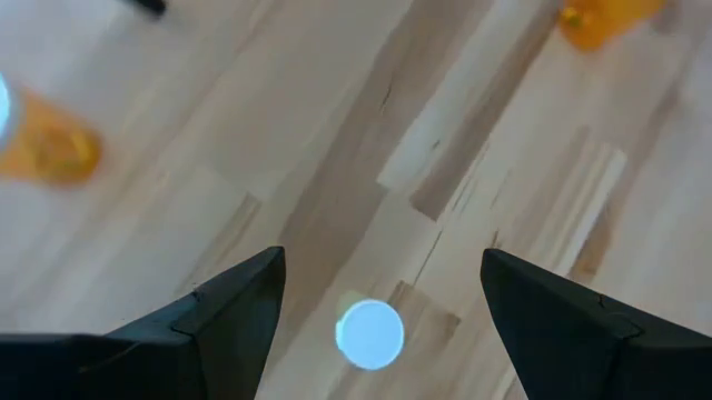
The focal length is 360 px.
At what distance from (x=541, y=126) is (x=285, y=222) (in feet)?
0.566

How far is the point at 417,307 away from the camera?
206 millimetres

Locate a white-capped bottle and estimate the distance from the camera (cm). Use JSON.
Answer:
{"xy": [369, 332], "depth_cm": 20.1}

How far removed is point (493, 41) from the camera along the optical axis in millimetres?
234

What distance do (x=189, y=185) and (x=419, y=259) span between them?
13.6cm

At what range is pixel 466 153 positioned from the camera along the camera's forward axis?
0.222m

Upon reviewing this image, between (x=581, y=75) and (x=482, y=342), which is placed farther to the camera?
(x=581, y=75)

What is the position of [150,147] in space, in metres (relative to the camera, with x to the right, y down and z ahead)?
(-0.114, -0.031, 0.197)

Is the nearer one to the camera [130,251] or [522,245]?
[130,251]

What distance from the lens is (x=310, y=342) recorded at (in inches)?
7.72

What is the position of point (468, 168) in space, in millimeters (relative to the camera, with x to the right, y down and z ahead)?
(68, -21, 221)

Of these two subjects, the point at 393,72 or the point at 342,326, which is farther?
the point at 393,72

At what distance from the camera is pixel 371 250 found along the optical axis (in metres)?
0.207

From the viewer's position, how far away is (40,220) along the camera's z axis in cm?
18.5

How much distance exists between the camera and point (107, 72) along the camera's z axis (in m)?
0.199

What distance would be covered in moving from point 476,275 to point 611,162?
0.120m

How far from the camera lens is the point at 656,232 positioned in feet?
0.763

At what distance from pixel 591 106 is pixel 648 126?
43 mm
